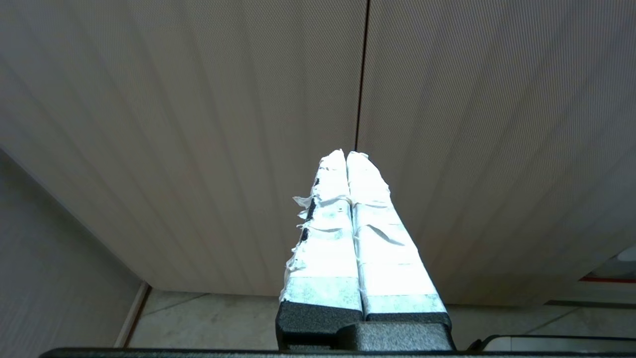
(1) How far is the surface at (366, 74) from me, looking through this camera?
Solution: The camera is 282 mm from the surface at (366, 74).
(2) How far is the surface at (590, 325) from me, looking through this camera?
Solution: The camera is 701 mm from the surface at (590, 325).
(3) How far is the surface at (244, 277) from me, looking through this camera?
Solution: The camera is 634 mm from the surface at (244, 277).
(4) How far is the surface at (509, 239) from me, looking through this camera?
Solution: The camera is 478 mm from the surface at (509, 239).
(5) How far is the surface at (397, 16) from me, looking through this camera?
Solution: The camera is 243 mm from the surface at (397, 16).
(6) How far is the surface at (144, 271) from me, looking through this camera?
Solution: The camera is 653 mm from the surface at (144, 271).
